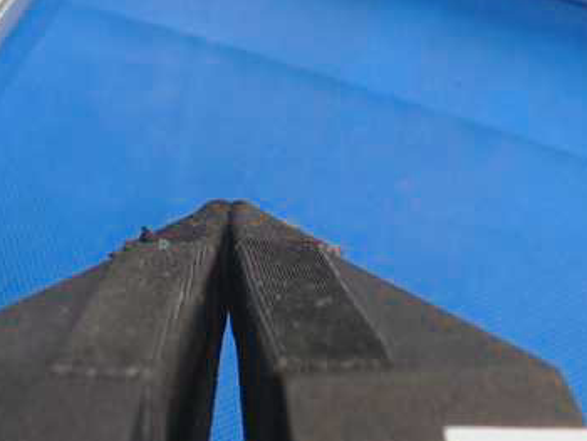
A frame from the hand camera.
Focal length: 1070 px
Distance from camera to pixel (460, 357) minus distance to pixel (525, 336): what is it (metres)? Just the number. -0.168
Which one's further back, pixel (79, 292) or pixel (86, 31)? pixel (86, 31)
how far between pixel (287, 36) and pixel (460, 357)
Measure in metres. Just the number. 0.224
